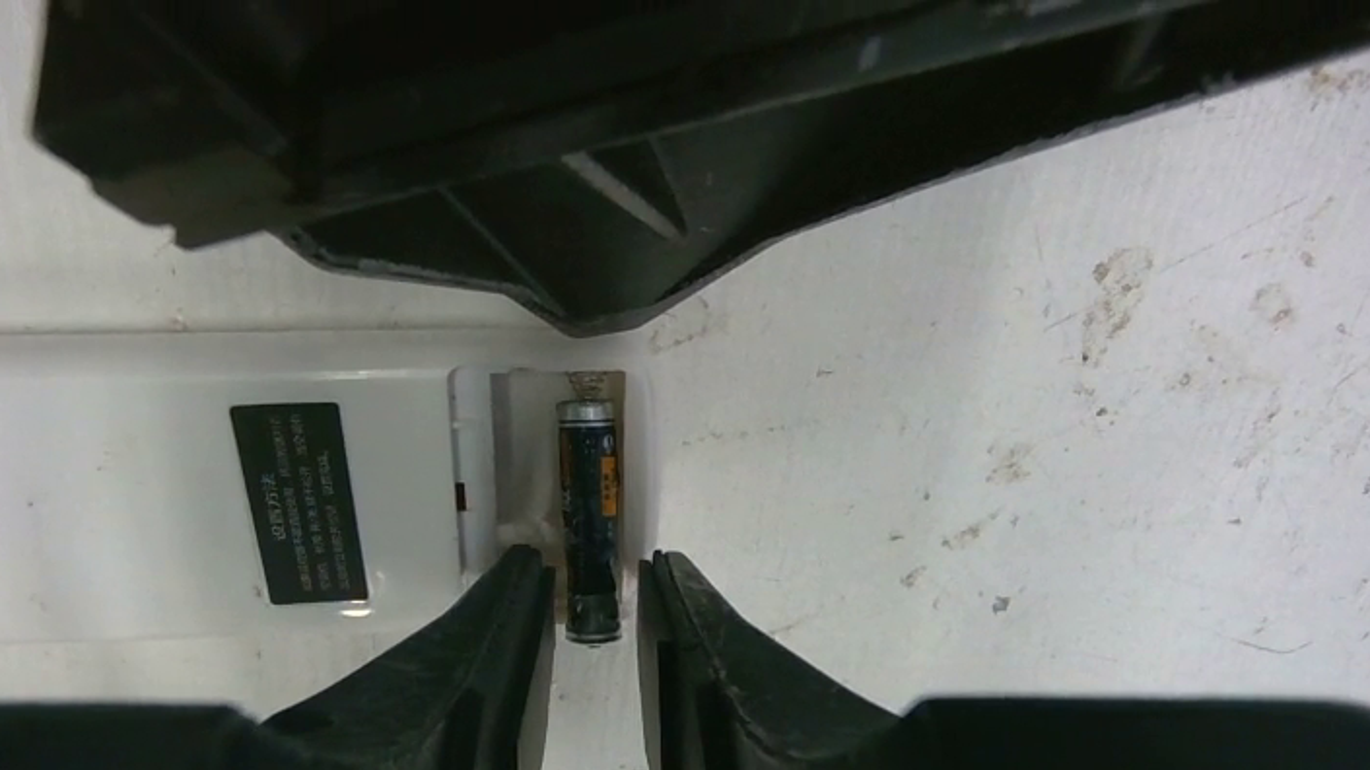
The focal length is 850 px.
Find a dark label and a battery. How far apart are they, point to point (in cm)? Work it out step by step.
Dark label: at (292, 452), depth ~ 13.5 cm
Battery: at (589, 471), depth ~ 14.2 cm
Offset across the image ~ 4.8 cm
Depth offset = 14.2 - 13.5 = 0.7 cm
Total distance = sqrt(offset across the image**2 + depth offset**2) = sqrt(4.8**2 + 0.7**2) = 4.9 cm
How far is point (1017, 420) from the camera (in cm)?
16.3
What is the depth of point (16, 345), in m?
0.130
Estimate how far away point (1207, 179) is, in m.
0.146
